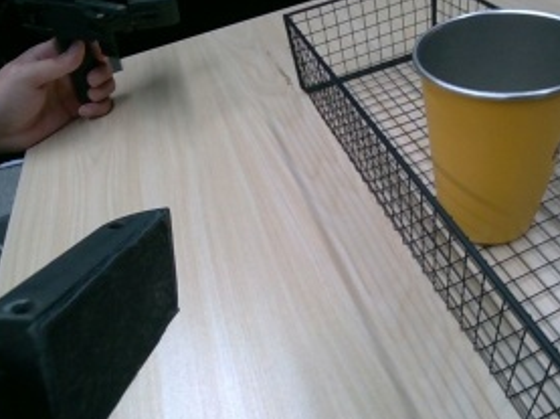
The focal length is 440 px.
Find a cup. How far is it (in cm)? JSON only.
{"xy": [502, 114], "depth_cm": 18.8}
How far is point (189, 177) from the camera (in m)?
0.36
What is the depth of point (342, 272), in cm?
27.0
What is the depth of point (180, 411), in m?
0.22
